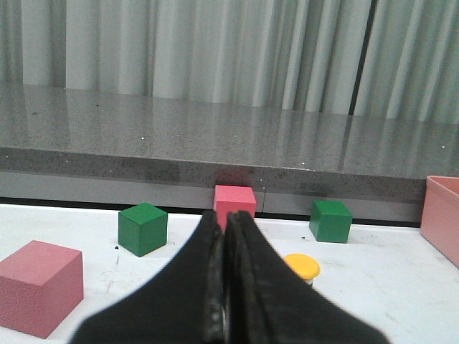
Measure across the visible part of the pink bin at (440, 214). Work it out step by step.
Real size ≈ 12.0 cm
Opposite edges: (439, 176), (439, 250)
Size in pixels = 250 − 176 = 74 px
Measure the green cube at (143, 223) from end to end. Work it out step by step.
Real size ≈ 7.1 cm
Opposite edges: (143, 203), (143, 255)
Size in pixels = 255 − 203 = 52 px
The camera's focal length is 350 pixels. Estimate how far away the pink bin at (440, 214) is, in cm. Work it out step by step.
Distance from the camera = focal length × real size ÷ size in pixels = 350 × 12.0 ÷ 74 = 56.8 cm
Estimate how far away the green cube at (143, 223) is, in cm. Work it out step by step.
Distance from the camera = focal length × real size ÷ size in pixels = 350 × 7.1 ÷ 52 = 47.8 cm
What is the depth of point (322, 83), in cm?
120.3
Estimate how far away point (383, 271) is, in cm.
48.8
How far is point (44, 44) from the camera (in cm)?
110.3
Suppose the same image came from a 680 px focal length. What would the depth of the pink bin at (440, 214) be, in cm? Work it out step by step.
Distance from the camera = focal length × real size ÷ size in pixels = 680 × 12.0 ÷ 74 = 110.3 cm
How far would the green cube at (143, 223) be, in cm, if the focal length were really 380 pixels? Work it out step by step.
Distance from the camera = focal length × real size ÷ size in pixels = 380 × 7.1 ÷ 52 = 51.9 cm
